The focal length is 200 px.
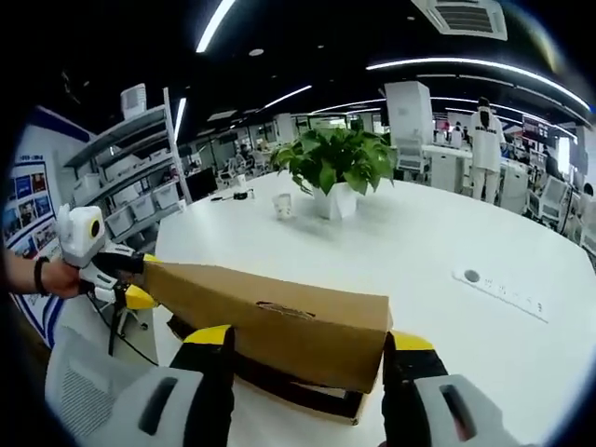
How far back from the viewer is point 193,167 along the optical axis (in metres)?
5.14

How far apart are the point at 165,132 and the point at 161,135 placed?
0.11m

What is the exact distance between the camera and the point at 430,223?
0.53 meters

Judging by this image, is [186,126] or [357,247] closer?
[357,247]

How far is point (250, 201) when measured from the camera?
39.60 inches

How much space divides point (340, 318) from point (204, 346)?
7.4 cm

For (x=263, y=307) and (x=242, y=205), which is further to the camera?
(x=242, y=205)

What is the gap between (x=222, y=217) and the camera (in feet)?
2.85

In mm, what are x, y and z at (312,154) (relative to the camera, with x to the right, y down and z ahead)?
(13, -253, 537)

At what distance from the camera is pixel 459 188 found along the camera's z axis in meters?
2.46

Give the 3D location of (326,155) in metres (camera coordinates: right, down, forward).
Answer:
(0.053, -0.244, 0.523)

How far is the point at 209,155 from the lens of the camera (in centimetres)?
533.8

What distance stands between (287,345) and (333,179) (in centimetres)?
44.2

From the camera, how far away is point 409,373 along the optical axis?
60mm

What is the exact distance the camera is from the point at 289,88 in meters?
4.21

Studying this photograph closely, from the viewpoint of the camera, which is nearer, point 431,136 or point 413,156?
point 413,156

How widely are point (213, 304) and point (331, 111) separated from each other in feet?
22.60

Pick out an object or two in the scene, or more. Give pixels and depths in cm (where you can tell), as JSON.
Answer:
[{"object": "round cable port", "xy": [473, 276]}, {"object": "potted plant", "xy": [335, 163], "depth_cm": 52.6}, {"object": "small white cup", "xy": [282, 208], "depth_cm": 69.0}, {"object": "lid", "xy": [270, 312], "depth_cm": 10.4}]
